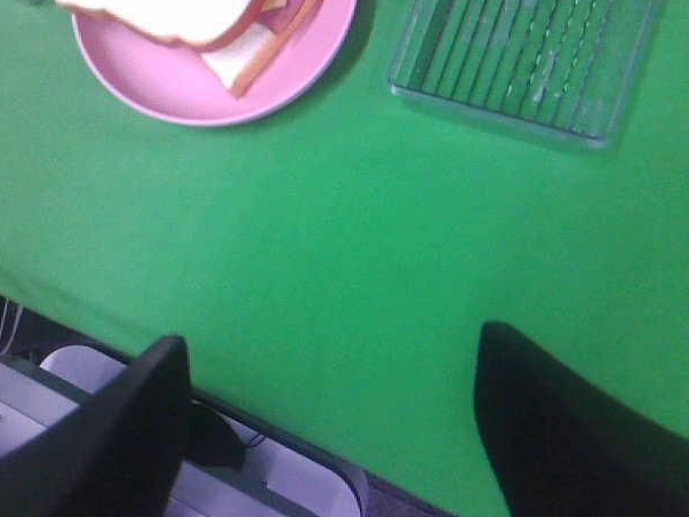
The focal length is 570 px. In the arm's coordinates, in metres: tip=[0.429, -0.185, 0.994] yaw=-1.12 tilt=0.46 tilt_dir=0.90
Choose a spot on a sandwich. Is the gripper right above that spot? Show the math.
Sandwich: pixel (235, 14)
Spot straight below the gripper: (395, 287)
Gap right in the picture: about -0.100 m
Gap up in the picture: about 0.174 m
Picture right, in the arm's axes = (cos(yaw), sin(yaw)) = (cos(-1.12), sin(-1.12)) = (0.436, -0.900)
Picture up, in the arm's axes = (-sin(yaw), cos(yaw)) = (0.900, 0.436)
Move = gap right * picture right + gap up * picture up = -0.100 * (0.436, -0.900) + 0.174 * (0.900, 0.436) = (0.113, 0.166) m
Target = tip + move = (0.429, -0.185) + (0.113, 0.166) = (0.542, -0.019) m
Length of the move = sqrt(0.113^2 + 0.166^2) = 0.201 m
Lined up (within 0.02 m)? 0.201 >= 0.02, so no
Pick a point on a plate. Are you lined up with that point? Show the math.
Plate: pixel (165, 81)
Spot straight below the gripper: (395, 287)
Gap right in the picture: about -0.166 m
Gap up in the picture: about 0.145 m
Picture right, in the arm's axes = (cos(yaw), sin(yaw)) = (cos(-1.12), sin(-1.12)) = (0.436, -0.900)
Picture up, in the arm's axes = (-sin(yaw), cos(yaw)) = (0.900, 0.436)
Move = gap right * picture right + gap up * picture up = -0.166 * (0.436, -0.900) + 0.145 * (0.900, 0.436) = (0.058, 0.213) m
Target = tip + move = (0.429, -0.185) + (0.058, 0.213) = (0.487, 0.028) m
Length of the move = sqrt(0.058^2 + 0.213^2) = 0.221 m
Lined up (within 0.02 m)? 0.221 >= 0.02, so no
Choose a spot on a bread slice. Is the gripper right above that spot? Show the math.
Bread slice: pixel (202, 8)
Spot straight below the gripper: (395, 287)
Gap right in the picture: about -0.122 m
Gap up in the picture: about 0.179 m
Picture right, in the arm's axes = (cos(yaw), sin(yaw)) = (cos(-1.12), sin(-1.12)) = (0.436, -0.900)
Picture up, in the arm's axes = (-sin(yaw), cos(yaw)) = (0.900, 0.436)
Move = gap right * picture right + gap up * picture up = -0.122 * (0.436, -0.900) + 0.179 * (0.900, 0.436) = (0.108, 0.188) m
Target = tip + move = (0.429, -0.185) + (0.108, 0.188) = (0.537, 0.003) m
Length of the move = sqrt(0.108^2 + 0.188^2) = 0.217 m
Lined up (within 0.02 m)? 0.217 >= 0.02, so no
